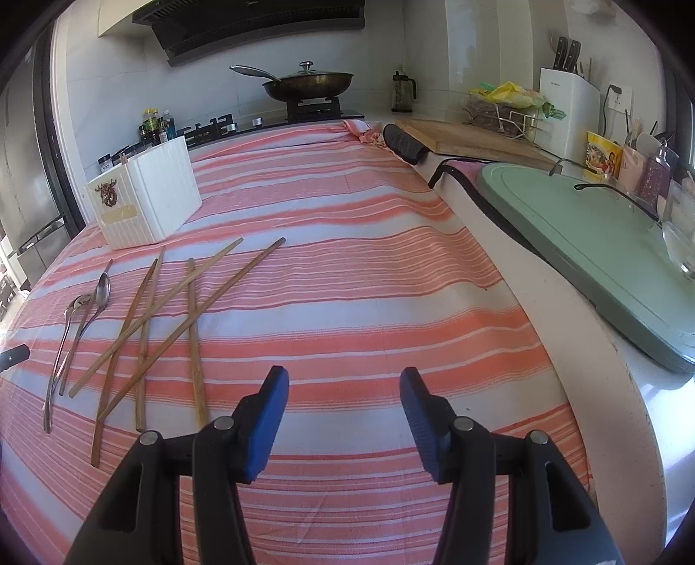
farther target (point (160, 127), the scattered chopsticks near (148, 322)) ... Point (160, 127).
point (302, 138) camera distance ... 57.7 cm.
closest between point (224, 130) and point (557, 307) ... Point (557, 307).
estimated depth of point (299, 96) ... 67.1 cm.
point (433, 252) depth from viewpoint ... 21.6 cm.
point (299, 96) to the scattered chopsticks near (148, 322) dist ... 83.4 cm.
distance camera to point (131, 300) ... 21.4 cm.
